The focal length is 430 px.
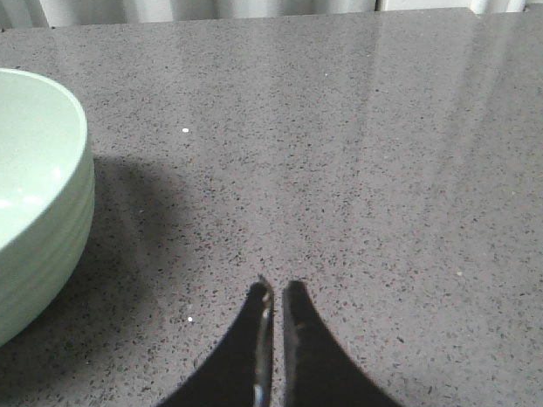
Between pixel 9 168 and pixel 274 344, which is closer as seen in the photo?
pixel 274 344

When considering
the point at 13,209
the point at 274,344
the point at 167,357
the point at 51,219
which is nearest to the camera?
the point at 274,344

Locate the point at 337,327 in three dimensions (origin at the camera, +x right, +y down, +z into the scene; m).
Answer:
(0.037, 0.069, 0.240)

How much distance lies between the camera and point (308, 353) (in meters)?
0.078

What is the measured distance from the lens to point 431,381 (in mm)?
217

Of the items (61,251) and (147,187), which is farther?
(147,187)

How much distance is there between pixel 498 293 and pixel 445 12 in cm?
43.0

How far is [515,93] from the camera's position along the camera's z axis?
1.339 feet

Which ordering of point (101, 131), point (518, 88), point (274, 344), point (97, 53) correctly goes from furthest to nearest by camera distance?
point (97, 53) > point (518, 88) > point (101, 131) > point (274, 344)

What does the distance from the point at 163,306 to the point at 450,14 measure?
51.3 centimetres

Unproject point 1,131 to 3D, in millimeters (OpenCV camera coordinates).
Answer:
(-178, -48, 285)

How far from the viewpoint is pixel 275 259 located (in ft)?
0.903

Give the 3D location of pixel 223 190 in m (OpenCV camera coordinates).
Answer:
(-0.037, -0.010, 0.323)

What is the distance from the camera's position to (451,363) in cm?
22.3

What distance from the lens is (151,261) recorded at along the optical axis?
0.906 feet

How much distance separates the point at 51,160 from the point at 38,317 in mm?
98

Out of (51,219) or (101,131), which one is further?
(101,131)

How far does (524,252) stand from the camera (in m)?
0.273

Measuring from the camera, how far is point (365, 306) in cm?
24.8

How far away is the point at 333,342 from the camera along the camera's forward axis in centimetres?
8.2

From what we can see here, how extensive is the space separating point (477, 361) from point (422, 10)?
478 millimetres

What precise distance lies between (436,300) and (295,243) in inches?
3.60

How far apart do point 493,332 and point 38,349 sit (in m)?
0.247
